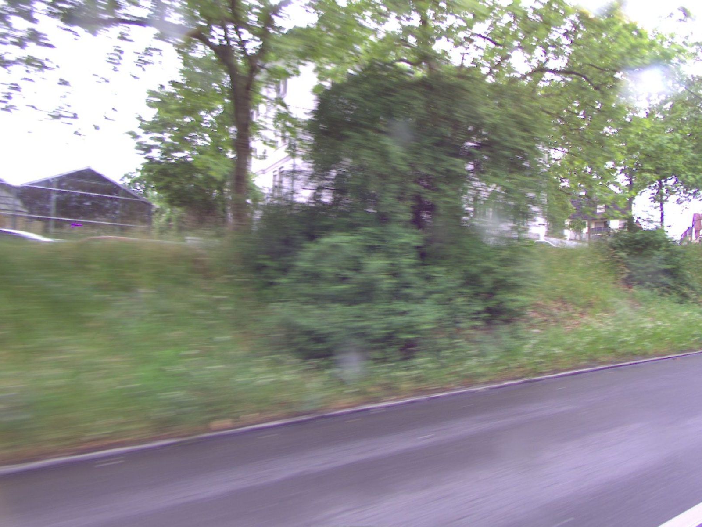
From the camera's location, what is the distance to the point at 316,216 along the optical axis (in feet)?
27.4

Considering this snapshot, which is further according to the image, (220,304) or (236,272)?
(236,272)

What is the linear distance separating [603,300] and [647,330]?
2694 millimetres

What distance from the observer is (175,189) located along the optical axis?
2197cm

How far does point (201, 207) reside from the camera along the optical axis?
76.5 ft

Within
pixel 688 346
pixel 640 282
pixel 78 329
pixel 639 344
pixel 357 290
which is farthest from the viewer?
pixel 640 282

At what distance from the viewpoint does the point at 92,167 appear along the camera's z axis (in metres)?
24.0

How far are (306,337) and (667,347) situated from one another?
8.34 metres

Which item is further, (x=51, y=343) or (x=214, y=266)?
(x=214, y=266)

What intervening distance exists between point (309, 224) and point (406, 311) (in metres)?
2.74

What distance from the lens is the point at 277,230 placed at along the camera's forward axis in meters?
8.06

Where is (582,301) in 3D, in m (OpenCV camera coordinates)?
(6.59, 1.05, 12.18)

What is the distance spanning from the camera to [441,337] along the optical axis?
6.69 metres

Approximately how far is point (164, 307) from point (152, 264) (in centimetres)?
144

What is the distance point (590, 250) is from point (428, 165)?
428 inches

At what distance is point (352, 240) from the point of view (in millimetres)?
6849

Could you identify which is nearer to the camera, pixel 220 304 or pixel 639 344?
pixel 220 304

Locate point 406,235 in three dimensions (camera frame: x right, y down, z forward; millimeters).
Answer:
(912, -438, 7037)

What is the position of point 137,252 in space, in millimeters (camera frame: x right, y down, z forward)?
(-4013, -200, 8215)

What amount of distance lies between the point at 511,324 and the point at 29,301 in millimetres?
8102

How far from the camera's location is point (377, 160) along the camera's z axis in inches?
289

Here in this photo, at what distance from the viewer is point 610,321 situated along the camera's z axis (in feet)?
32.3

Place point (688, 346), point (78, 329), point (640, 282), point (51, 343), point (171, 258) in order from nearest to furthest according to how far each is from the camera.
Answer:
point (51, 343)
point (78, 329)
point (171, 258)
point (688, 346)
point (640, 282)
